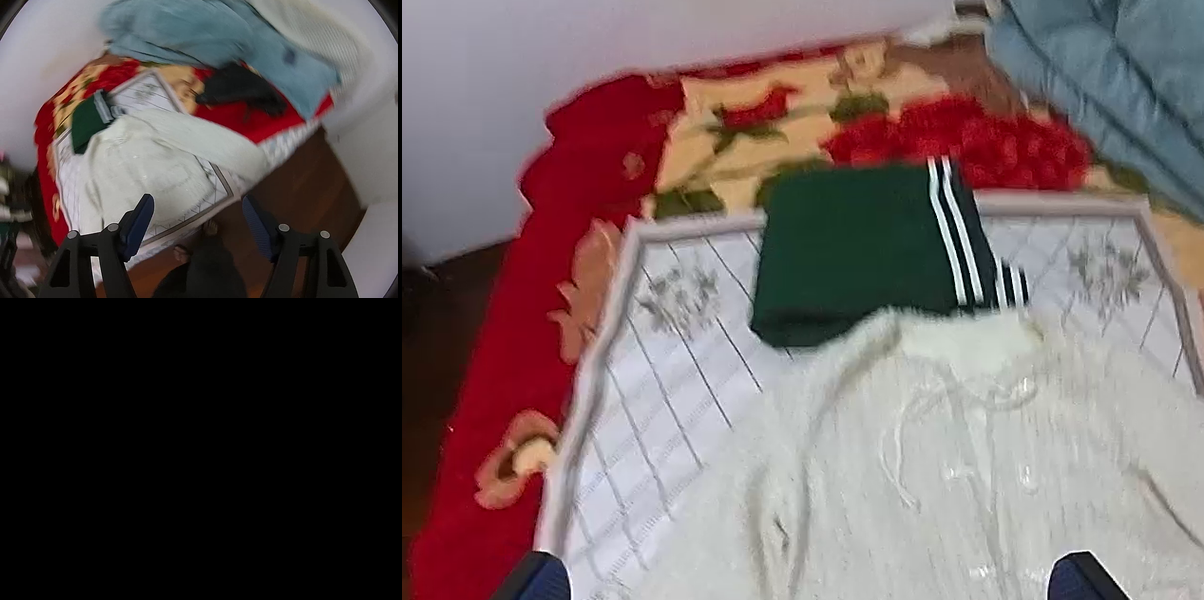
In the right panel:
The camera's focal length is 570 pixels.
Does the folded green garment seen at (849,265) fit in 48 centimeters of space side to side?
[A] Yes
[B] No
A
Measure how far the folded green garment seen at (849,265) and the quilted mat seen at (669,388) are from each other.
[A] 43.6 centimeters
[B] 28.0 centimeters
B
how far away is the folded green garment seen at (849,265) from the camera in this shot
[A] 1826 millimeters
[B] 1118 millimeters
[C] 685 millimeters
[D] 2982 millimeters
C
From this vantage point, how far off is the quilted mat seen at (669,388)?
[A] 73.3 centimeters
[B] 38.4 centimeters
A
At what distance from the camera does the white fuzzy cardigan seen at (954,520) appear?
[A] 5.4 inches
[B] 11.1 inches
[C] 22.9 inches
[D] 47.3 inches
C
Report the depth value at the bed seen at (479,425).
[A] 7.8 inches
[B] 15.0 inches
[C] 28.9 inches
C
